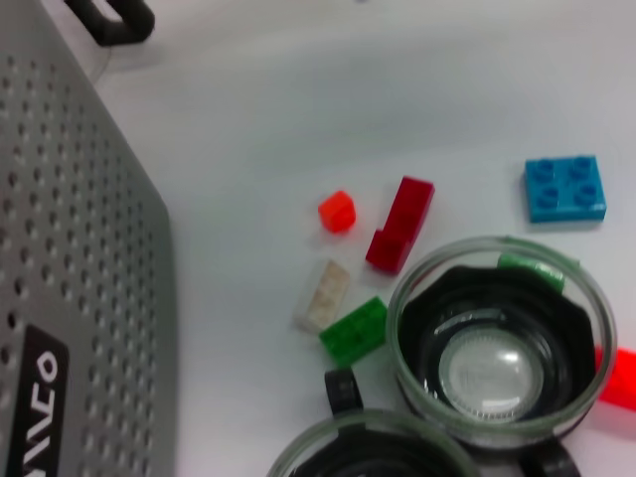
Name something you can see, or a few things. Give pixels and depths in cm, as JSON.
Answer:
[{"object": "bin wall", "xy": [79, 298], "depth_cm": 19.8}, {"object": "teacup", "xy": [502, 348], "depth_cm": 25.4}, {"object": "dark red block", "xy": [400, 224], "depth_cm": 28.8}]

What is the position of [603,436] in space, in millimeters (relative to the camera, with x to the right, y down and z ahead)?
(109, 73, 229)

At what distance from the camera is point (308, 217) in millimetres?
311

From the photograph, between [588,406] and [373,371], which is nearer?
[588,406]

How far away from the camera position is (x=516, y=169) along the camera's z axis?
303 millimetres

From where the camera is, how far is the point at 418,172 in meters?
0.313

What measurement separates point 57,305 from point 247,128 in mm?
198

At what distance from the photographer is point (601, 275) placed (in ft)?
0.865

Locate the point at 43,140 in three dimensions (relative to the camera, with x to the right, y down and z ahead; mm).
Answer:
(-86, -33, 196)

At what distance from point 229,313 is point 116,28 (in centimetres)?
20.9

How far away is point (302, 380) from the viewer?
264mm

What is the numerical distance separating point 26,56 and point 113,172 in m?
0.061

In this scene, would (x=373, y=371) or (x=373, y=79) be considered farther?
(x=373, y=79)

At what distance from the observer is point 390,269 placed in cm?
27.9

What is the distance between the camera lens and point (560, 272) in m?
0.262

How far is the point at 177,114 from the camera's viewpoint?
374 millimetres

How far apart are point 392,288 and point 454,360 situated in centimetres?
4.4

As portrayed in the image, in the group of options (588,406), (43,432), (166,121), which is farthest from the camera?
(166,121)
